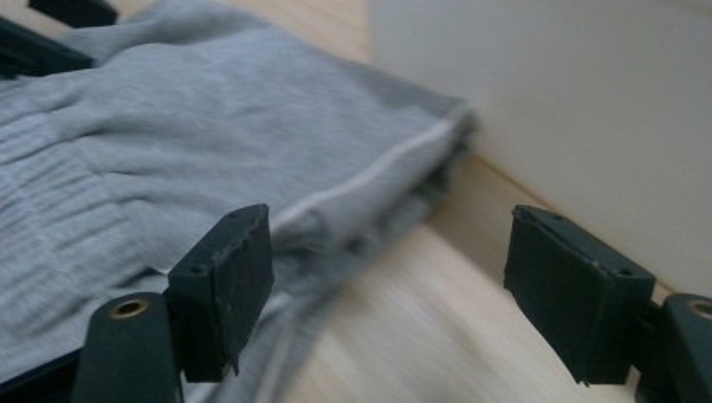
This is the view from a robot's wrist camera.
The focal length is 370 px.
Query: Estimate how far the spot at (353, 252) lies from the spot at (691, 269) in the physical scene. Use cm.
Result: 11.0
Query: What's the camera's distance to the spot at (556, 177)? Use cm.
Result: 13.5
Query: Please tell me the depth of the spot at (279, 197) as seen from the camera. Use cm.
Result: 12.2
Query: How far does the spot at (691, 217) lie from the point of view of this shot? Use cm.
Result: 10.4
Query: Find the depth of the spot at (257, 101). Use cm.
Result: 16.2
Query: Tell me the distance from the viewpoint to the spot at (353, 252). Use cm.
Result: 13.9
Query: Estimate how far from the lens the spot at (561, 185) is. Use cm.
Result: 13.6
